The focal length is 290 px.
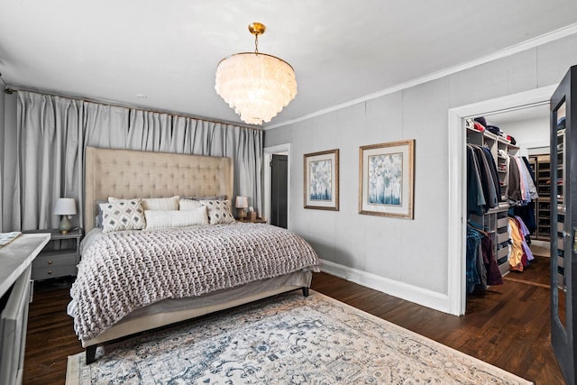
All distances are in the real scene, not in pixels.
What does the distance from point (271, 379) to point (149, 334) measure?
1.20 m

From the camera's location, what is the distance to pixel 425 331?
8.34 ft

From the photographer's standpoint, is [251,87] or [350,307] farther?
[350,307]

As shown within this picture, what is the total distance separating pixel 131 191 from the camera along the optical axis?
4.14 meters

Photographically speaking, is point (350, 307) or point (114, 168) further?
point (114, 168)

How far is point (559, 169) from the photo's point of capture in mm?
2094

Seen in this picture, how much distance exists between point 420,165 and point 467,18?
4.83 feet

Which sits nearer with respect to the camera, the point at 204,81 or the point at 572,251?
the point at 572,251

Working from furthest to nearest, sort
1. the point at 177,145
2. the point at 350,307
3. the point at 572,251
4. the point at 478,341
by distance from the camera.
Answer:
the point at 177,145
the point at 350,307
the point at 478,341
the point at 572,251

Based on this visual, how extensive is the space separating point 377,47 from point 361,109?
1.36 metres

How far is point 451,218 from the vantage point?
9.45 feet

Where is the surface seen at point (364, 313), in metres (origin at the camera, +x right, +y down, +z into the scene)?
(0.75, 1.20, 2.88)

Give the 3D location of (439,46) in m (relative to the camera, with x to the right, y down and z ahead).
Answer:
(1.27, -1.23, 2.46)

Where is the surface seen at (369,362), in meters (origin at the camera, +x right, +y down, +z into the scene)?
(0.57, 1.20, 2.07)

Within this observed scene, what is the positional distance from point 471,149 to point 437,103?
0.87m

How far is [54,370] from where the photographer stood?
1963mm

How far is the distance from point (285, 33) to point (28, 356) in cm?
305

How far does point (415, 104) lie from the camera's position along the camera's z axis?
3215 mm

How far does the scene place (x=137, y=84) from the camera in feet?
11.1

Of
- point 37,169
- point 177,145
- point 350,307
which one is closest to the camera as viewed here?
point 350,307

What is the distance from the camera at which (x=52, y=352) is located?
216 cm

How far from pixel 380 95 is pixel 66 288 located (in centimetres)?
445

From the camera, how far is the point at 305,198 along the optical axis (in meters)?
4.71
